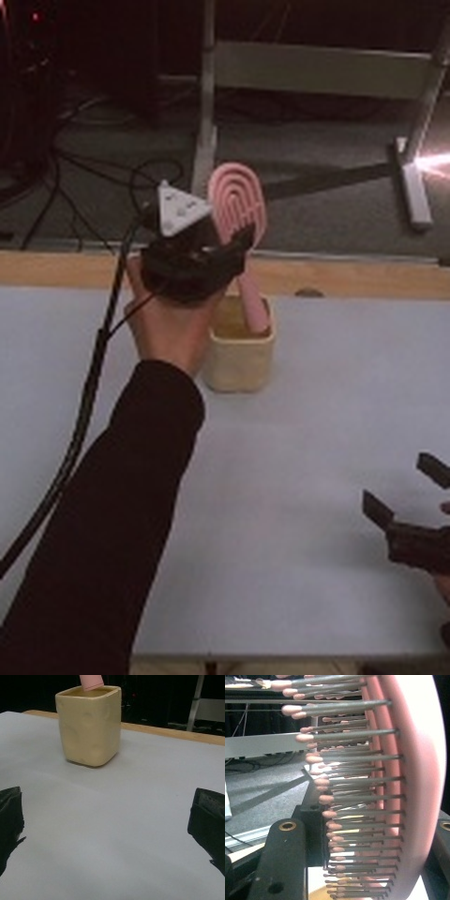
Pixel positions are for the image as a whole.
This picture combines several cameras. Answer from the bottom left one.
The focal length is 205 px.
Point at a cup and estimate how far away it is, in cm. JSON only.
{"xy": [89, 727], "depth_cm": 29.1}
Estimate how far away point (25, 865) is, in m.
0.199
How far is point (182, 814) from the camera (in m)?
0.239
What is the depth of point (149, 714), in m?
1.718
